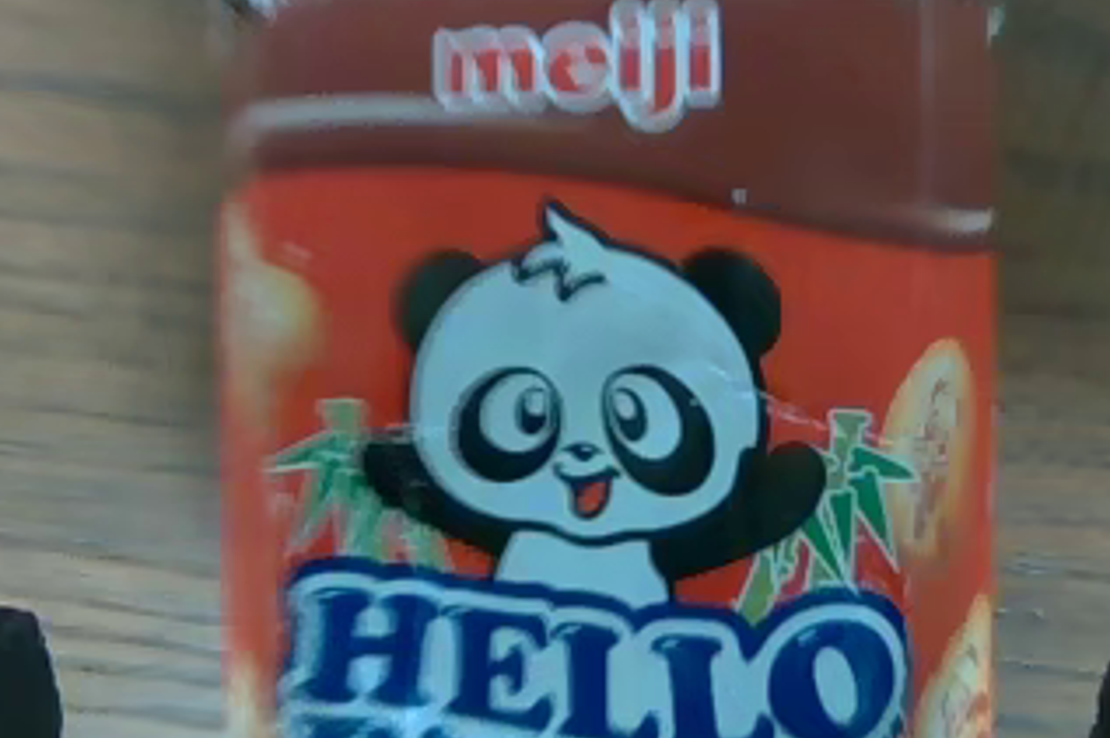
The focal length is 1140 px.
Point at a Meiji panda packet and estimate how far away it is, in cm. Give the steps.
Location: (607, 208)
Endpoints: (222, 416), (992, 416)
Size in pixels = 992 − 222 = 770 px
True size ≈ 6.7 cm
Depth = focal length × true size ÷ size in pixels = 1140 × 6.7 ÷ 770 = 9.9 cm
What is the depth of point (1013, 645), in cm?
13.8
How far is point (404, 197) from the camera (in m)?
0.093
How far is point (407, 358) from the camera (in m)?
0.093
